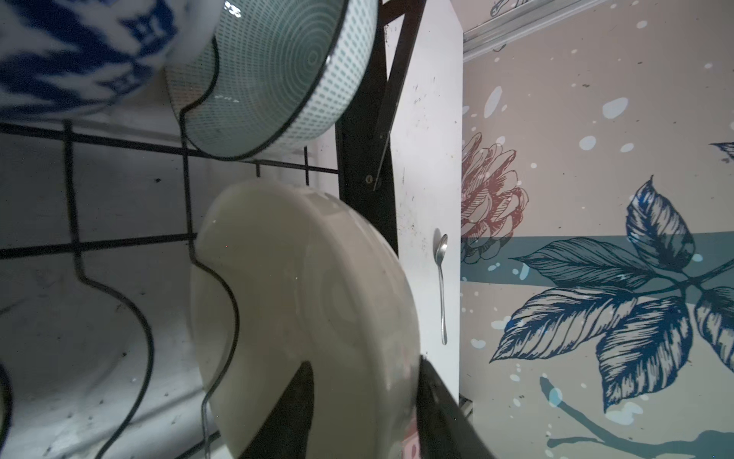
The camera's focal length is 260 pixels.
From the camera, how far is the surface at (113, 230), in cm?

It's 11.5 cm away.

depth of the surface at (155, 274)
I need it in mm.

The camera is 127 mm from the surface at (155, 274).

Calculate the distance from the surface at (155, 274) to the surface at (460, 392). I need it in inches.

Close to 22.7 in.

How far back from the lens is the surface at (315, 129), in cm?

Close to 10.1 cm.

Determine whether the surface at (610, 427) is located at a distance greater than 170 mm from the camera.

yes

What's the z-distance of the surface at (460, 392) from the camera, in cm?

Around 52.5 cm.

